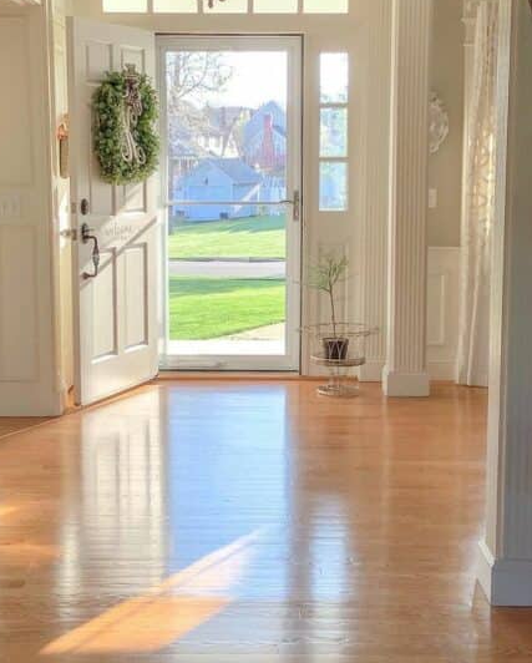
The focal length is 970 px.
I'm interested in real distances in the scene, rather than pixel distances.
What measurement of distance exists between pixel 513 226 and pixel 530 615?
123cm

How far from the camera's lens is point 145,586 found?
333cm

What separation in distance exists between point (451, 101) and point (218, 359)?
2263mm

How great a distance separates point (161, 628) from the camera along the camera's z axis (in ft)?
9.98

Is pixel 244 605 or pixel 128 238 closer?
pixel 244 605

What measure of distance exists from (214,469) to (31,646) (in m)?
1.69

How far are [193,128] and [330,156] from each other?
0.92m

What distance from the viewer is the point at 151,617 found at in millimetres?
3110

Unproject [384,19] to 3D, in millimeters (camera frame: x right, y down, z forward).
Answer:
(741, -1954, 5956)

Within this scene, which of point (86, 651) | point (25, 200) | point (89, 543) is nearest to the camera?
point (86, 651)

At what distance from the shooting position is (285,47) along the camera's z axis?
609 cm

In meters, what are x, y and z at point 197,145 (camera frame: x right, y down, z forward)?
(-0.45, -1.23, 6.30)

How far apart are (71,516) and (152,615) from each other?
93cm

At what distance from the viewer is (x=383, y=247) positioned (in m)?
6.18

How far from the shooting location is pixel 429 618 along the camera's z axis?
3110mm

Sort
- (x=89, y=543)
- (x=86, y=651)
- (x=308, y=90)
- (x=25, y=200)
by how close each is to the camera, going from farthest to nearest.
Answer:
(x=308, y=90), (x=25, y=200), (x=89, y=543), (x=86, y=651)

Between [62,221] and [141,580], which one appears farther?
[62,221]

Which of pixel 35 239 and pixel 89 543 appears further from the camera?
pixel 35 239

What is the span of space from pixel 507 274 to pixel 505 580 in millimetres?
981

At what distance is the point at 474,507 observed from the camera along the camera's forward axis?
13.4 feet

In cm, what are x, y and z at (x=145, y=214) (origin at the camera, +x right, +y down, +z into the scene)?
(-75, -72, 595)

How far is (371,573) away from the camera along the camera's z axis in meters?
3.43

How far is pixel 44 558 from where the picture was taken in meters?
3.55
